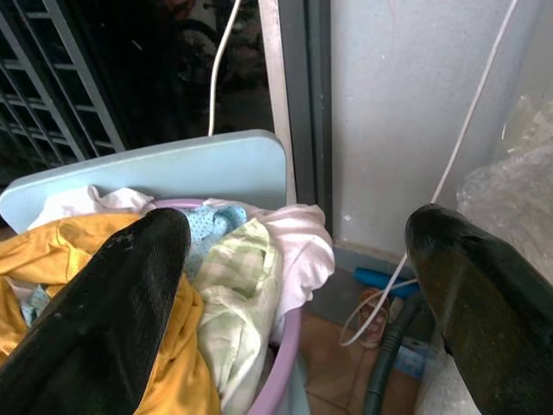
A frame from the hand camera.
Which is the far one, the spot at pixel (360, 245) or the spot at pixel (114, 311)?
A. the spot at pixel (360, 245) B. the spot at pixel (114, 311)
A
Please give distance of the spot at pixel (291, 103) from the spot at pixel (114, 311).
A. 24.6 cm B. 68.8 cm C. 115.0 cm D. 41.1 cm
B
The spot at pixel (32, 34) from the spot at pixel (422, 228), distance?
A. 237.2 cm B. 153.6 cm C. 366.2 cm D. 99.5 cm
D
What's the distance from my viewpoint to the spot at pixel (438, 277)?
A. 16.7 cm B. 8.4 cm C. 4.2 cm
B
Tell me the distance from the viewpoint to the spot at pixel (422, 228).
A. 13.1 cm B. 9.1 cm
B
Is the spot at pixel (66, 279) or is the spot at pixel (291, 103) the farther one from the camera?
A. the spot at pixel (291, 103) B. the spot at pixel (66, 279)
A
